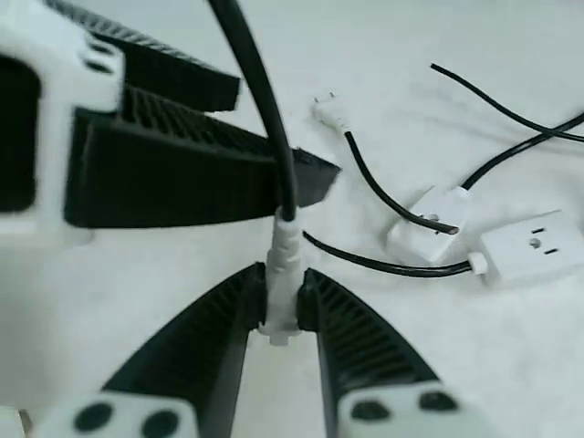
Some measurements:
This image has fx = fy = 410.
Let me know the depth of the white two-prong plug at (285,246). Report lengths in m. 0.116
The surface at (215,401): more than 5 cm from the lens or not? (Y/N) Y
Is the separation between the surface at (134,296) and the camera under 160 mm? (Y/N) N
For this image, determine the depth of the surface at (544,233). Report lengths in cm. 21.9
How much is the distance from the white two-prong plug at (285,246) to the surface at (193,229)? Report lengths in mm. 178
